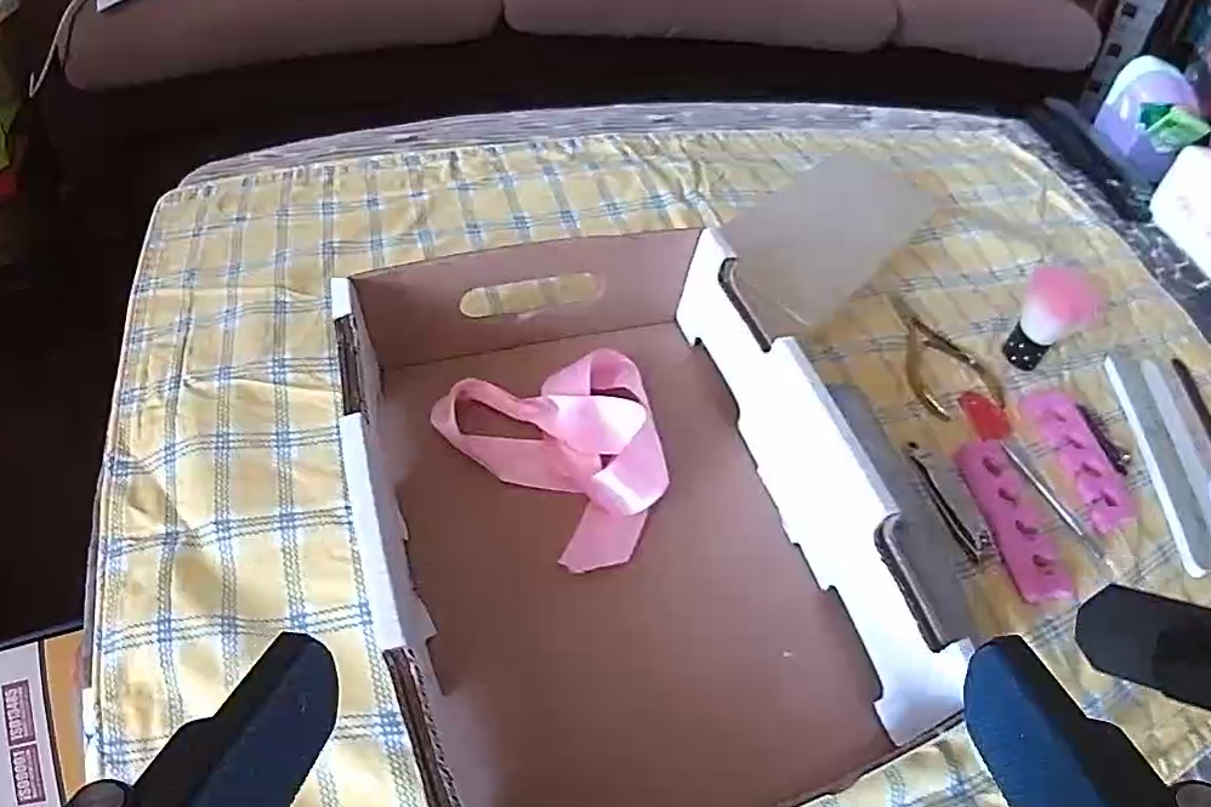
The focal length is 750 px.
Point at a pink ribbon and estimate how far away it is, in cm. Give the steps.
Position in the image: (603, 443)
Edge pixels: (526, 486), (641, 379)
Apparent size = √((641 − 526)² + (486 − 379)²) = 157 px
Actual size ≈ 7.4 cm
Distance from the camera = focal length × actual size / apparent size = 750 × 7.4 / 157 = 35.4 cm
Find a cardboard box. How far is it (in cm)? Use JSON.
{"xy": [590, 722], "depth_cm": 25.8}
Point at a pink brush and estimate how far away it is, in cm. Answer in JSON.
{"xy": [1062, 301], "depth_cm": 38.5}
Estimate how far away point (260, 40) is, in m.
0.750
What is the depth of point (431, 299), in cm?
32.5
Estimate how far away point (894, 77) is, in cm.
114.1
